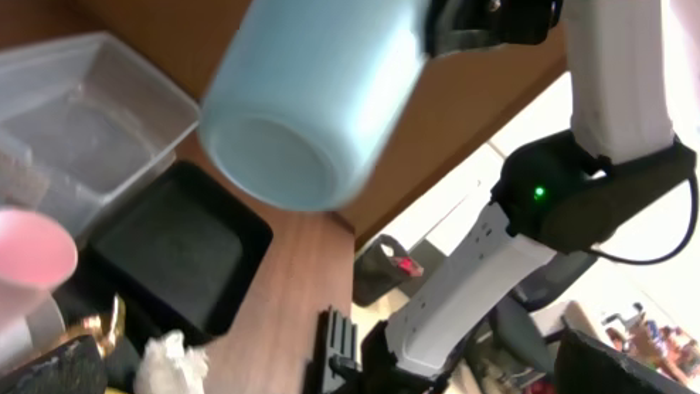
**What distance lies between the cup at x=20, y=252 and the tips of the gripper? Reply in plain English.**
Straight-line range from the fingertips to the cup at x=20, y=252: 14.2 inches.

